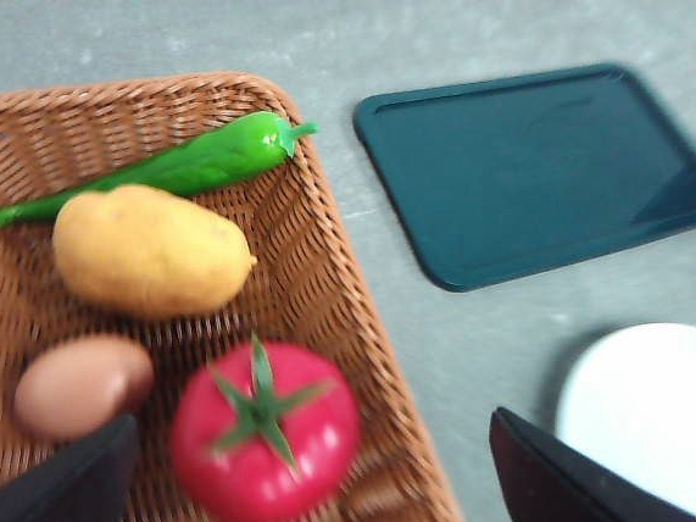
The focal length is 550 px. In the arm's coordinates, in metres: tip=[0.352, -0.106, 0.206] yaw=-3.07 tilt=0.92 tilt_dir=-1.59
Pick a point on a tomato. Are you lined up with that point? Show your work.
Tomato: pixel (265, 429)
Spot straight below the gripper: (284, 519)
Error right in the picture ≈ -0.010 m
Error up in the picture ≈ 0.030 m
Picture right, in the arm's axes = (cos(yaw), sin(yaw)) = (cos(-3.07), sin(-3.07)) = (-0.997, -0.072)
Picture up, in the arm's axes = (-sin(yaw), cos(yaw)) = (0.072, -0.997)
Move = error right · picture right + error up · picture up = -0.010 · (-0.997, -0.072) + 0.030 · (0.072, -0.997) = (0.012, -0.029) m
Target = tip + move = (0.352, -0.106) + (0.012, -0.029) = (0.364, -0.135) m
Distance to move = √(0.012² + (-0.029)²) = 0.031 m
Lined up (within 0.02 m)? 0.031 ≥ 0.02, so no
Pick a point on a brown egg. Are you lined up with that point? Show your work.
Brown egg: pixel (81, 386)
Spot straight below the gripper: (284, 519)
Error right in the picture ≈ -0.091 m
Error up in the picture ≈ 0.056 m
Picture right, in the arm's axes = (cos(yaw), sin(yaw)) = (cos(-3.07), sin(-3.07)) = (-0.997, -0.072)
Picture up, in the arm's axes = (-sin(yaw), cos(yaw)) = (0.072, -0.997)
Move = error right · picture right + error up · picture up = -0.091 · (-0.997, -0.072) + 0.056 · (0.072, -0.997) = (0.095, -0.049) m
Target = tip + move = (0.352, -0.106) + (0.095, -0.049) = (0.447, -0.155) m
Distance to move = √(0.095² + (-0.049)²) = 0.107 m
Lined up (within 0.02 m)? 0.107 ≥ 0.02, so no
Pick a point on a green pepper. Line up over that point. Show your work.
Green pepper: pixel (181, 167)
Spot straight below the gripper: (284, 519)
Error right in the picture ≈ -0.062 m
Error up in the picture ≈ 0.179 m
Picture right, in the arm's axes = (cos(yaw), sin(yaw)) = (cos(-3.07), sin(-3.07)) = (-0.997, -0.072)
Picture up, in the arm's axes = (-sin(yaw), cos(yaw)) = (0.072, -0.997)
Move = error right · picture right + error up · picture up = -0.062 · (-0.997, -0.072) + 0.179 · (0.072, -0.997) = (0.075, -0.174) m
Target = tip + move = (0.352, -0.106) + (0.075, -0.174) = (0.427, -0.280) m
Distance to move = √(0.075² + (-0.174)²) = 0.189 m
Lined up already (within 0.02 m)? 0.189 ≥ 0.02, so no
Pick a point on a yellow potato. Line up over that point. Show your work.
Yellow potato: pixel (150, 251)
Spot straight below the gripper: (284, 519)
Error right in the picture ≈ -0.067 m
Error up in the picture ≈ 0.113 m
Picture right, in the arm's axes = (cos(yaw), sin(yaw)) = (cos(-3.07), sin(-3.07)) = (-0.997, -0.072)
Picture up, in the arm's axes = (-sin(yaw), cos(yaw)) = (0.072, -0.997)
Move = error right · picture right + error up · picture up = -0.067 · (-0.997, -0.072) + 0.113 · (0.072, -0.997) = (0.075, -0.108) m
Target = tip + move = (0.352, -0.106) + (0.075, -0.108) = (0.427, -0.214) m
Distance to move = √(0.075² + (-0.108)²) = 0.131 m
Lined up already (within 0.02 m)? 0.131 ≥ 0.02, so no
